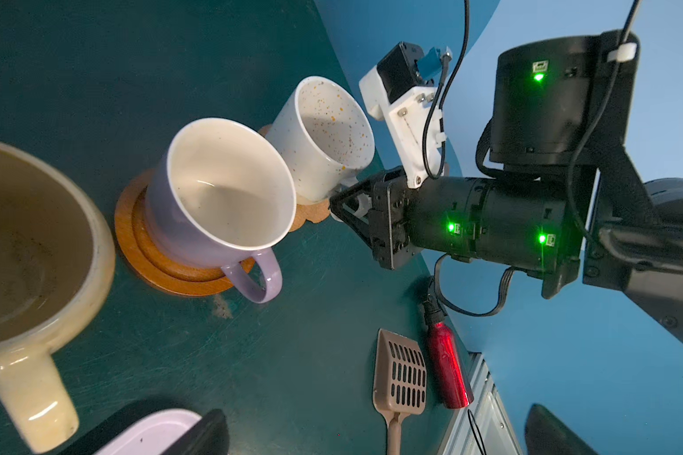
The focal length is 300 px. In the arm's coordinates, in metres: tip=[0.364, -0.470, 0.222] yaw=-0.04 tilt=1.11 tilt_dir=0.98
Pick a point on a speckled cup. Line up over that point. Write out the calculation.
Speckled cup: at (322, 163)
Going straight down, the gripper lands at: (175, 400)
Error right in the picture ≈ 0.049 m
Error up in the picture ≈ 0.180 m
Picture right, in the arm's axes = (cos(yaw), sin(yaw)) = (cos(-0.04), sin(-0.04)) = (0.999, -0.040)
Picture up, in the arm's axes = (-sin(yaw), cos(yaw)) = (0.040, 0.999)
Move = error right × picture right + error up × picture up = 0.049 × (0.999, -0.040) + 0.180 × (0.040, 0.999) = (0.056, 0.178) m
New position = tip + move = (0.364, -0.470) + (0.056, 0.178) = (0.420, -0.292) m
Distance to move = √(0.056² + 0.178²) = 0.187 m
Lined up before the move (within 0.02 m)? 0.187 ≥ 0.02, so no
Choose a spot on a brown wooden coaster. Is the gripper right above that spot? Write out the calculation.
Brown wooden coaster: at (178, 279)
Going straight down, the gripper lands at: (175, 400)
Error right in the picture ≈ -0.018 m
Error up in the picture ≈ 0.083 m
Picture right, in the arm's axes = (cos(yaw), sin(yaw)) = (cos(-0.04), sin(-0.04)) = (0.999, -0.040)
Picture up, in the arm's axes = (-sin(yaw), cos(yaw)) = (0.040, 0.999)
Move = error right × picture right + error up × picture up = -0.018 × (0.999, -0.040) + 0.083 × (0.040, 0.999) = (-0.015, 0.084) m
New position = tip + move = (0.364, -0.470) + (-0.015, 0.084) = (0.349, -0.386) m
Distance to move = √((-0.015)² + 0.084²) = 0.085 m
Lined up (within 0.02 m)? 0.085 ≥ 0.02, so no
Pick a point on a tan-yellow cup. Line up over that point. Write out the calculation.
Tan-yellow cup: at (37, 248)
Going straight down, the gripper lands at: (175, 400)
Error right in the picture ≈ -0.096 m
Error up in the picture ≈ 0.082 m
Picture right, in the arm's axes = (cos(yaw), sin(yaw)) = (cos(-0.04), sin(-0.04)) = (0.999, -0.040)
Picture up, in the arm's axes = (-sin(yaw), cos(yaw)) = (0.040, 0.999)
Move = error right × picture right + error up × picture up = -0.096 × (0.999, -0.040) + 0.082 × (0.040, 0.999) = (-0.093, 0.086) m
New position = tip + move = (0.364, -0.470) + (-0.093, 0.086) = (0.271, -0.384) m
Distance to move = √((-0.093)² + 0.086²) = 0.127 m
Lined up before the move (within 0.02 m)? 0.127 ≥ 0.02, so no
